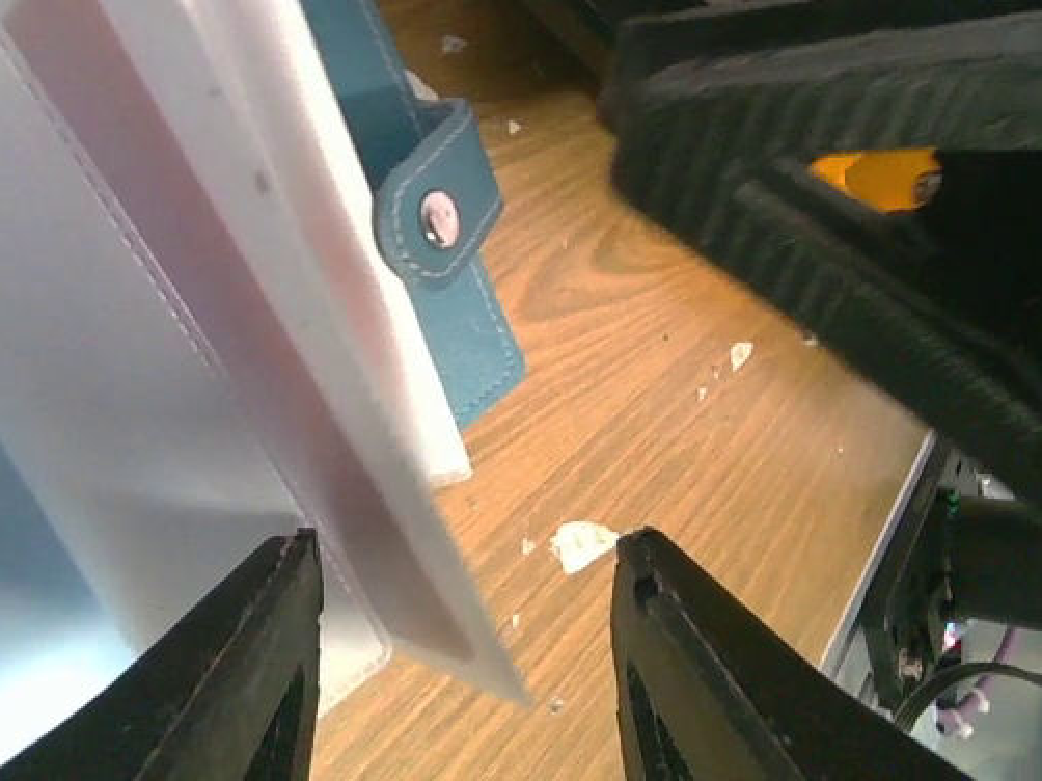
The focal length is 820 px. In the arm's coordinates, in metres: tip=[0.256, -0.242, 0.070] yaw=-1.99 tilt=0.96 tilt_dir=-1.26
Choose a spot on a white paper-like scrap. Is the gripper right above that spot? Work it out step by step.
White paper-like scrap: pixel (580, 541)
Going straight down, the gripper lands at: (217, 532)
Error right in the image ≈ 0.110 m
Error up in the image ≈ -0.017 m
Image right, in the arm's axes = (cos(yaw), sin(yaw)) = (cos(-1.99), sin(-1.99)) = (-0.407, -0.913)
Image up, in the arm's axes = (-sin(yaw), cos(yaw)) = (0.913, -0.407)
Move = error right * image right + error up * image up = 0.110 * (-0.407, -0.913) + (-0.017) * (0.913, -0.407) = (-0.060, -0.094) m
New position = tip + move = (0.256, -0.242) + (-0.060, -0.094) = (0.196, -0.336) m
Distance to move = sqrt((-0.060)^2 + (-0.094)^2) = 0.112 m
Lined up (within 0.02 m)? 0.112 >= 0.02, so no
